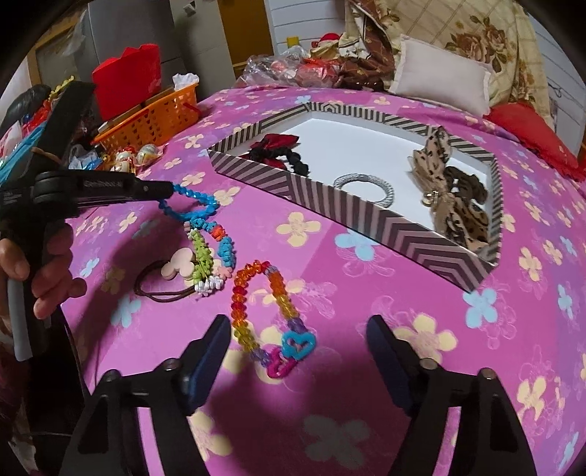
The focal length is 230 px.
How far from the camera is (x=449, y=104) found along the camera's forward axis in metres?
0.52

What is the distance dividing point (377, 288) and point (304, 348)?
6.5 centimetres

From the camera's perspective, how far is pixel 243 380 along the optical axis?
0.12 m

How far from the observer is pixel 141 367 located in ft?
0.43

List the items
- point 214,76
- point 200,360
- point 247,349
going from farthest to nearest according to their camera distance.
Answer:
point 214,76
point 247,349
point 200,360

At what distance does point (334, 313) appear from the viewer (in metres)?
0.14

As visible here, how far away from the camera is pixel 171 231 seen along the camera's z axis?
221mm

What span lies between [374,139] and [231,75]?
56.26 inches

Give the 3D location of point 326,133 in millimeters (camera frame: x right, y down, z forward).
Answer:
(50, -198, 311)

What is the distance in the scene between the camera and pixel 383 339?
0.09 metres

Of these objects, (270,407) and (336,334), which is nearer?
(270,407)

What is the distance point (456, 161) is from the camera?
23.8cm

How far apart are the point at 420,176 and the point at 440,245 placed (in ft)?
0.37

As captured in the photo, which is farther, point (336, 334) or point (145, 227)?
point (145, 227)

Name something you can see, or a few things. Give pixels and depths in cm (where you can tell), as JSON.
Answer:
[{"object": "black scrunchie", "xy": [299, 163], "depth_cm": 23.8}, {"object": "grey woven bangle", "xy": [366, 189]}, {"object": "orange plastic basket", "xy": [154, 117], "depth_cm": 39.8}, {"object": "pink flowered bedspread", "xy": [366, 264], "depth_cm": 16.3}, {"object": "blue flower-bead necklace", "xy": [205, 212]}, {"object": "rainbow bead bracelet", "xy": [271, 315]}]

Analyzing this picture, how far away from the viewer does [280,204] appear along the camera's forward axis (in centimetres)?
21.8

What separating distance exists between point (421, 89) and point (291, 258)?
86.2 cm

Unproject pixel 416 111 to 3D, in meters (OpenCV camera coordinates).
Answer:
(0.249, -0.303, 0.337)
